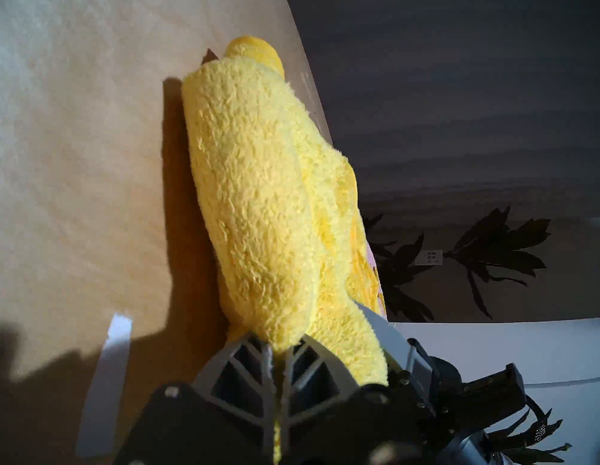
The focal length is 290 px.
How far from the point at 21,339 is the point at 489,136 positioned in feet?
4.363

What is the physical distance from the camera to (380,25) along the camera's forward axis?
0.775m

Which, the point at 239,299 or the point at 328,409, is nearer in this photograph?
the point at 328,409

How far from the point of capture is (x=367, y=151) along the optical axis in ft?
3.901

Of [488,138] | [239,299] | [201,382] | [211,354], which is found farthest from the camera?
[488,138]

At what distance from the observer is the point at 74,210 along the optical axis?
0.076m

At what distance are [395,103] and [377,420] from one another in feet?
3.567

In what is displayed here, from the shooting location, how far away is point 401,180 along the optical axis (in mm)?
1322

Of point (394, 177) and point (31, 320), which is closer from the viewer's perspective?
point (31, 320)

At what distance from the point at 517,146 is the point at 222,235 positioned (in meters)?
1.360

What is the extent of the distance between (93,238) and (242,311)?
0.059 meters

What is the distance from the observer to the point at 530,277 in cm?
133.3

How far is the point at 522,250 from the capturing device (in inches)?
49.26

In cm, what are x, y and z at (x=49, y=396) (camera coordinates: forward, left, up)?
(6.1, 6.7, -4.3)

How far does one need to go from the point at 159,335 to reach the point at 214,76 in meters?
0.101

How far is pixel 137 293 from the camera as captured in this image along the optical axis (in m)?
0.096

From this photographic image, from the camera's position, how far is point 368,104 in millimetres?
1002

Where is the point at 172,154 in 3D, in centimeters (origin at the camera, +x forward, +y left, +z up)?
(11.8, 5.3, 3.3)

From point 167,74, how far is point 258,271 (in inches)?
3.60

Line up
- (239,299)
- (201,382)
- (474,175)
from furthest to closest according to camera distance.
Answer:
(474,175) → (239,299) → (201,382)

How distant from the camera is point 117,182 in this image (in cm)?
9.1

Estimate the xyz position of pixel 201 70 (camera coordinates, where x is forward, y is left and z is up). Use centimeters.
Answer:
(10.9, 3.8, 6.3)

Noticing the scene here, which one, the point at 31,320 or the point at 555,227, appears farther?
the point at 555,227
